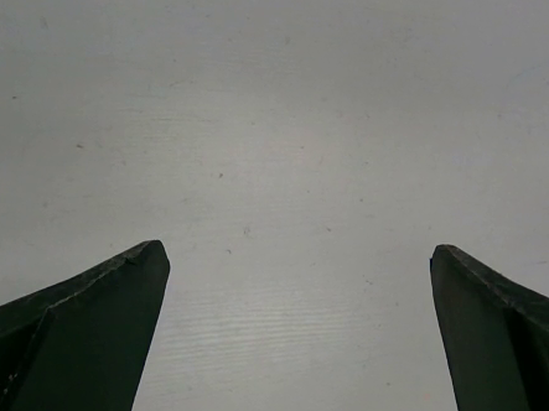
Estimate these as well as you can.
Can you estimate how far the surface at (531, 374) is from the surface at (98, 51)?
32.8 cm
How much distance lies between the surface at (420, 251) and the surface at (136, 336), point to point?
32.1 cm
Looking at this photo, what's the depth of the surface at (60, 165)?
32.5 cm
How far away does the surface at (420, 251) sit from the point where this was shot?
41.0 cm
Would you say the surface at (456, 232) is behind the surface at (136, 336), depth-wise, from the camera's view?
Yes
